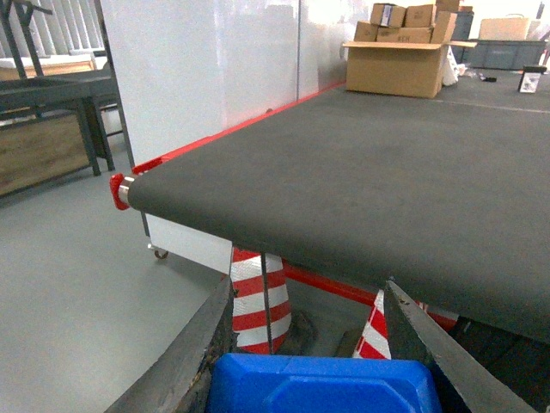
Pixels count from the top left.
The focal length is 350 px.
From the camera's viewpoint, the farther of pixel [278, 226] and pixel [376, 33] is pixel [376, 33].
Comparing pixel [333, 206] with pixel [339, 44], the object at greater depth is pixel [339, 44].
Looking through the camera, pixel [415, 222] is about 25.2 in away.
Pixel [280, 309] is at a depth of 45.9 in.
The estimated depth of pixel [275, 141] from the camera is 41.4 in.
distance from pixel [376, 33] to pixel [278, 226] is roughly 56.5 in
